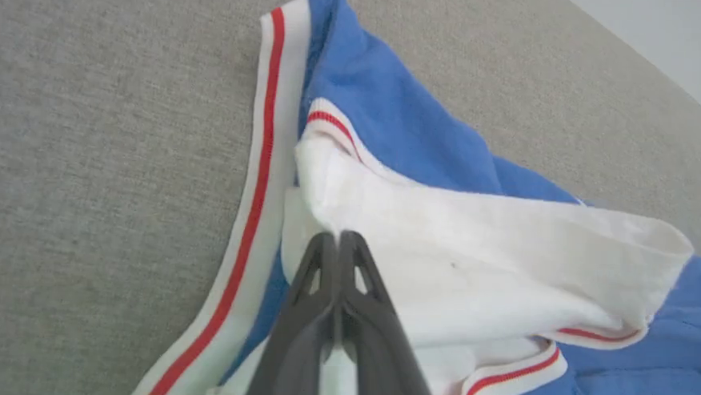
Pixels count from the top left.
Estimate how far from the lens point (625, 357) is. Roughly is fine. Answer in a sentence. From the lens, point (625, 357) is about 22 centimeters away.
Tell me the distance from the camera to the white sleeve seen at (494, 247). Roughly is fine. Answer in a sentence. The z-distance from the camera to the white sleeve seen at (494, 247) is 15 centimeters.
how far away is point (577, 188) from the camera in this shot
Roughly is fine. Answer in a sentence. The picture puts point (577, 188) at a depth of 26 centimeters.
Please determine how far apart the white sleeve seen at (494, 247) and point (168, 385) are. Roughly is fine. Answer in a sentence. The direct distance between the white sleeve seen at (494, 247) and point (168, 385) works out to 12 centimeters.
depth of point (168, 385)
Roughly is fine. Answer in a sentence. Point (168, 385) sits 11 centimeters from the camera.
